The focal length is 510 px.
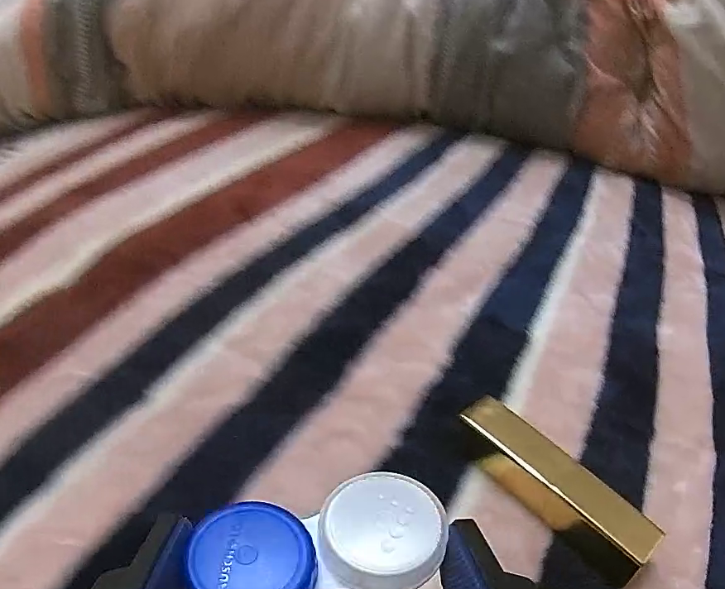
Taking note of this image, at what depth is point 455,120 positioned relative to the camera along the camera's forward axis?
53.8 cm

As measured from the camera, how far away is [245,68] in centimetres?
55.3

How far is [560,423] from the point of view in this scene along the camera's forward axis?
20.3cm

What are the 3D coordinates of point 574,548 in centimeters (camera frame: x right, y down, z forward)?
(7.8, 8.5, 15.3)

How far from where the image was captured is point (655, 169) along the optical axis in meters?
0.462

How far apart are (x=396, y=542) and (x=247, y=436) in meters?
0.113

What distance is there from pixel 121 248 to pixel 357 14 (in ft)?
1.142

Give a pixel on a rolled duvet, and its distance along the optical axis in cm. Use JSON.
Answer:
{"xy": [477, 33], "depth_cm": 45.4}

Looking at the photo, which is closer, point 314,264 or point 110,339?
point 110,339

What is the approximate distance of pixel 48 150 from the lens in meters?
0.566

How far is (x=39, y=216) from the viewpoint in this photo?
38.7 centimetres

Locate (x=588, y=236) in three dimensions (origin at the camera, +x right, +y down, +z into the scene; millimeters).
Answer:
(170, -50, 359)

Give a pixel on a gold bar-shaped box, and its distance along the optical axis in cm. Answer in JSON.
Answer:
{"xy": [560, 492], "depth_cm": 15.8}

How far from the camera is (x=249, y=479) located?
178 mm

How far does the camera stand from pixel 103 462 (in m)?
0.181

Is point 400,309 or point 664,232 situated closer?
point 400,309

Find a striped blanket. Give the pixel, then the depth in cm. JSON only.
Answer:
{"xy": [146, 331], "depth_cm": 25.1}

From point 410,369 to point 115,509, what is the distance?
0.140 metres

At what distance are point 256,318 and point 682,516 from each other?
0.221 meters
